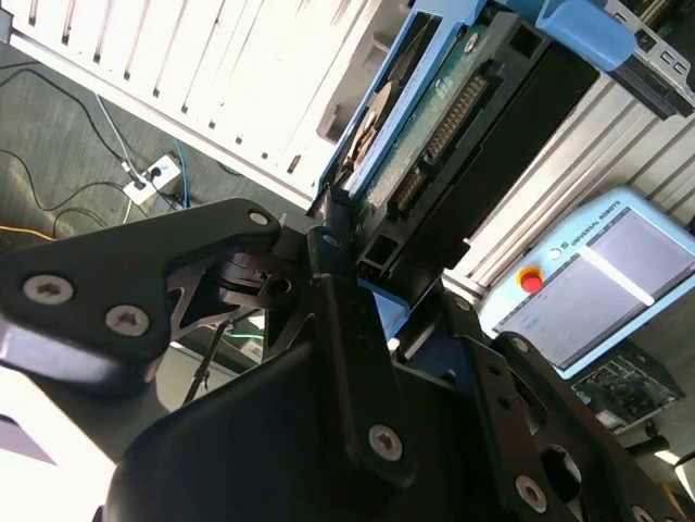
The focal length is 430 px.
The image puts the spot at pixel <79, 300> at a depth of 6.7 centimeters.
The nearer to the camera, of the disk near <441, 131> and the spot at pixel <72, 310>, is the spot at pixel <72, 310>.
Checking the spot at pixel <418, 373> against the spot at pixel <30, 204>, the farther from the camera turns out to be the spot at pixel <30, 204>.
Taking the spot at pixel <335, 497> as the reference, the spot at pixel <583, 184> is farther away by 52.4 centimeters.
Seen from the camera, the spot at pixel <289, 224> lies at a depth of 11.9 centimeters.
